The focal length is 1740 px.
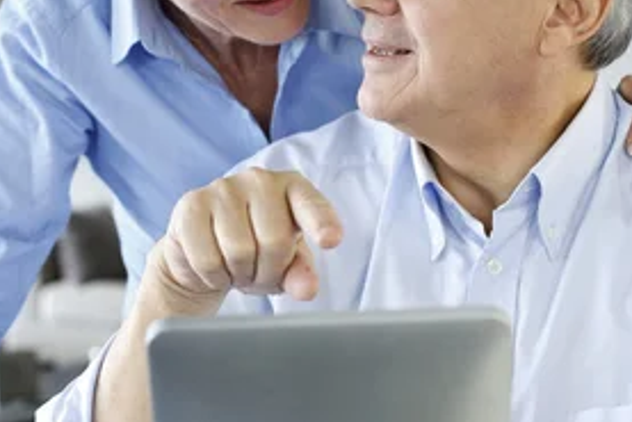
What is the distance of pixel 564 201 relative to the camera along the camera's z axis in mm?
1624

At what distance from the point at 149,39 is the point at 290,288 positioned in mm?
825

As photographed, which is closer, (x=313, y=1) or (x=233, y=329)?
(x=233, y=329)

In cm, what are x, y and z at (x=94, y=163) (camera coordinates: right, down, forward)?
(-27, -6, 216)

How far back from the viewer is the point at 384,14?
5.51 ft

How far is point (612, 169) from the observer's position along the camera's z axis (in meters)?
1.65

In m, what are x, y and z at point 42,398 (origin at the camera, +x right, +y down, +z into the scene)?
(-0.67, 0.45, 4.29)

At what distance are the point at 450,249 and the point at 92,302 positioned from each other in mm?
6051

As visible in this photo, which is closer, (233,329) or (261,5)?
(233,329)

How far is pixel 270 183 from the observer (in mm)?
1263

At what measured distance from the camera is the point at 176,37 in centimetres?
203

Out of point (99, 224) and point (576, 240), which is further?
point (99, 224)

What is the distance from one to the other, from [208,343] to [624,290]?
2.06 ft

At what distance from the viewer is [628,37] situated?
1.75 m

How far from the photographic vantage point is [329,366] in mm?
1054

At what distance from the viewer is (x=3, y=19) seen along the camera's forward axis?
2.06 m

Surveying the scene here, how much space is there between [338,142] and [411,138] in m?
0.11

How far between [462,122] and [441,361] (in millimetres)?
646

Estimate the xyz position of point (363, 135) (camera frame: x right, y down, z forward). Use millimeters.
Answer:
(50, -78, 1806)

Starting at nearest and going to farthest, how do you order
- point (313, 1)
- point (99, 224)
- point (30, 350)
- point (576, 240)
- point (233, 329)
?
1. point (233, 329)
2. point (576, 240)
3. point (313, 1)
4. point (30, 350)
5. point (99, 224)

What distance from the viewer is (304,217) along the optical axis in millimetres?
1216

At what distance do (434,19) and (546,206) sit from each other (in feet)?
0.68

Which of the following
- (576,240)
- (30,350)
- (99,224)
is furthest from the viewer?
(99,224)
